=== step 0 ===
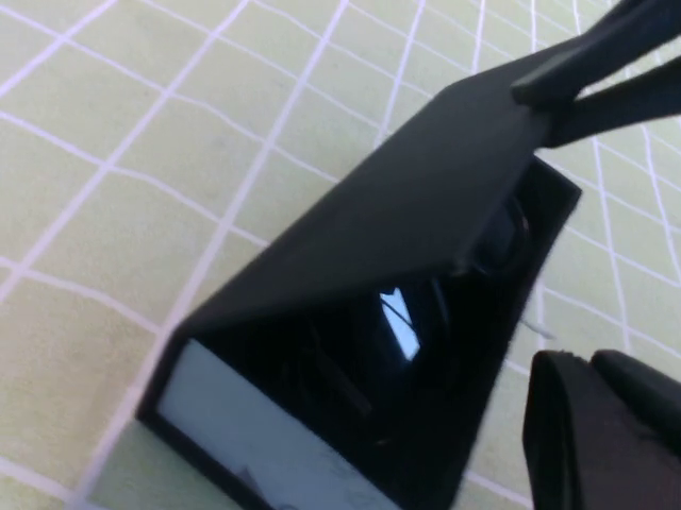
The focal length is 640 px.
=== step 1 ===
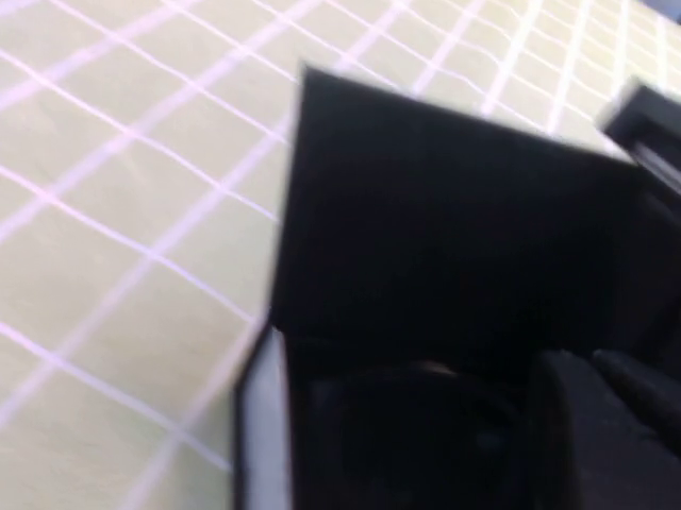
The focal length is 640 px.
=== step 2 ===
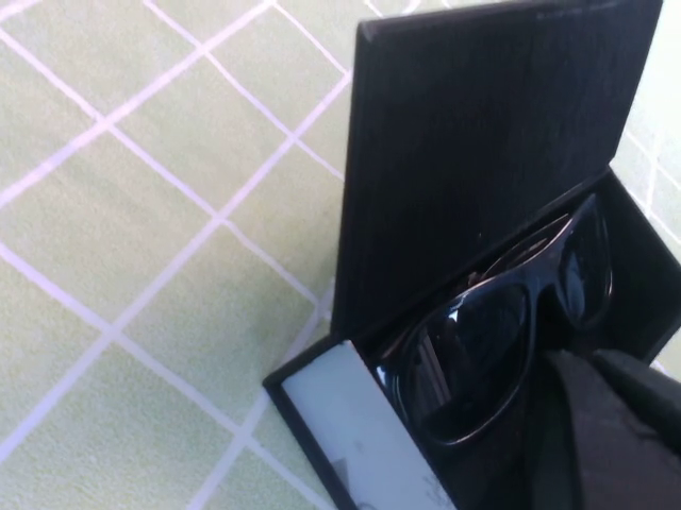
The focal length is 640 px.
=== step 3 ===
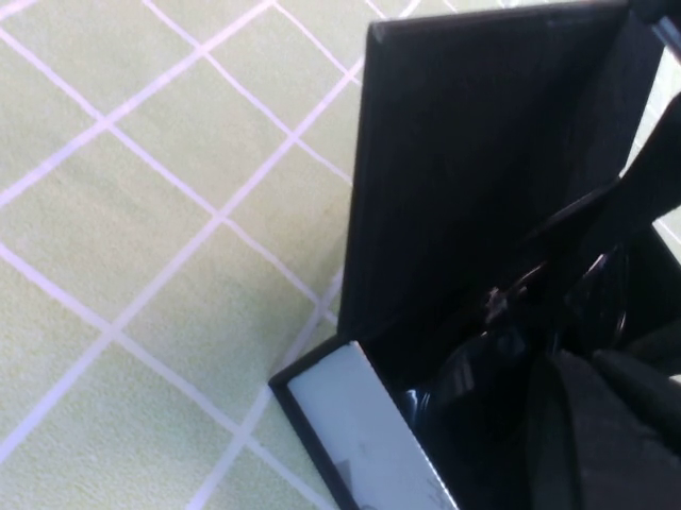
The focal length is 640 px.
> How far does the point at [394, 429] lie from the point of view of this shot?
about 14.7 cm
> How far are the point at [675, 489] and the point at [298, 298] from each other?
about 12.6 cm
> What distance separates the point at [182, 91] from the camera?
about 19.6 cm
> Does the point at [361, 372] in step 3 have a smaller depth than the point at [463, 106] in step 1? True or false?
true
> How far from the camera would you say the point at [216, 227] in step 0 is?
about 20.1 cm
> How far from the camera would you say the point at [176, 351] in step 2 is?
about 15.8 cm
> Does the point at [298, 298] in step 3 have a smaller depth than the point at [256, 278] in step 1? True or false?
true
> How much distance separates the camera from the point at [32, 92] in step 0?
about 20.4 cm
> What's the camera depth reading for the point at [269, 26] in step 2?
about 23.3 cm
